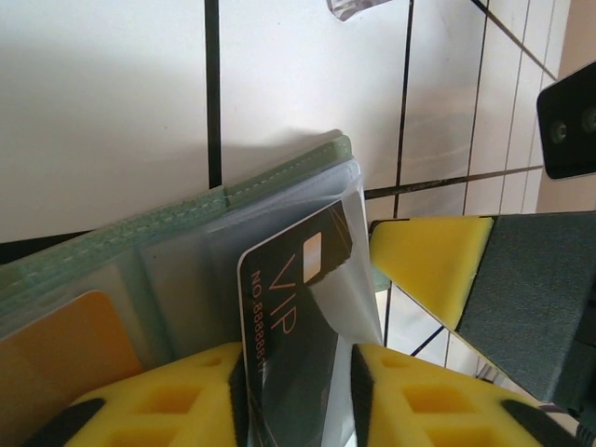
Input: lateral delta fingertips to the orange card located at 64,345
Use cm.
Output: 4.5 to the left
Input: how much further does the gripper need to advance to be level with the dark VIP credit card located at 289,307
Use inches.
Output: 0.3
